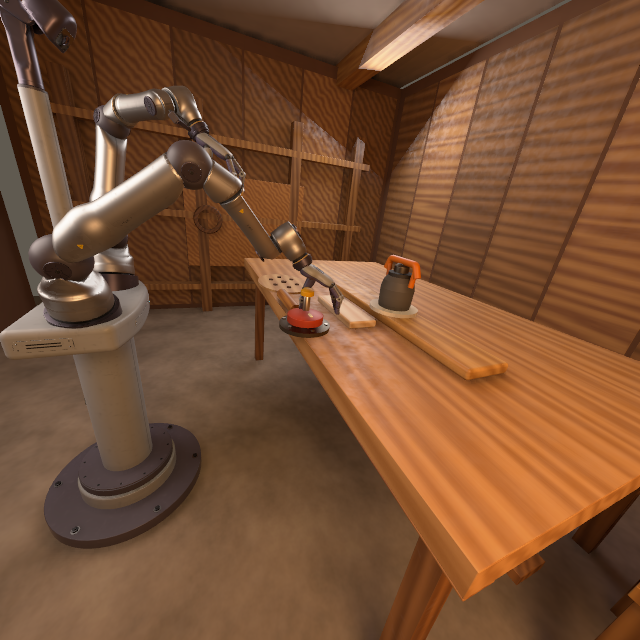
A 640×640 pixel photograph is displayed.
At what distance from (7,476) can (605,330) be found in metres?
3.014

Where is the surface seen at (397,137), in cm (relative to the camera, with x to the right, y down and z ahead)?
(87.5, -205.9, 305.5)

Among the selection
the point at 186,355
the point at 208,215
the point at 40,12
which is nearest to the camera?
the point at 40,12

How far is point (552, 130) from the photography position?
5.662 ft

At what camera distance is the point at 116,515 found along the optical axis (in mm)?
987

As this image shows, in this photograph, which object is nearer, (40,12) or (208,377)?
(40,12)

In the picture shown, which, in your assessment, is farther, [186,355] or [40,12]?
[186,355]

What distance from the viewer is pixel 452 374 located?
72.5 centimetres

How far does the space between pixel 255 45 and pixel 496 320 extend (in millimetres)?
2972

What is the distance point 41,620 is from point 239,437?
78.9 centimetres

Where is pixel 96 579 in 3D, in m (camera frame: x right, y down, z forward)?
(-0.707, 0.820, 0.856)

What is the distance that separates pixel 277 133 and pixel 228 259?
52.25 inches

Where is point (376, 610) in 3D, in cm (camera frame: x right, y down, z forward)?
(17.9, 91.9, 85.7)

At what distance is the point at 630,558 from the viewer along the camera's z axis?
107.6 centimetres

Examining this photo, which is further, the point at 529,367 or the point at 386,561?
the point at 386,561

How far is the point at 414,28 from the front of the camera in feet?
5.789

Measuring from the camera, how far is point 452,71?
2.367 m

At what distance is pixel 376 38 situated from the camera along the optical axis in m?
2.077

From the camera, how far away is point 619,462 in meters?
0.496

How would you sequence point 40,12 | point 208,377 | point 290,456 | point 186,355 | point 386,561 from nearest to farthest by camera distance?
point 40,12 < point 386,561 < point 290,456 < point 208,377 < point 186,355

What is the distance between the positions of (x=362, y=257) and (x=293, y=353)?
6.093ft

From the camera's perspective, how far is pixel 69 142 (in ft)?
6.769

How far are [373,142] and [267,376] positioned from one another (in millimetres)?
2818
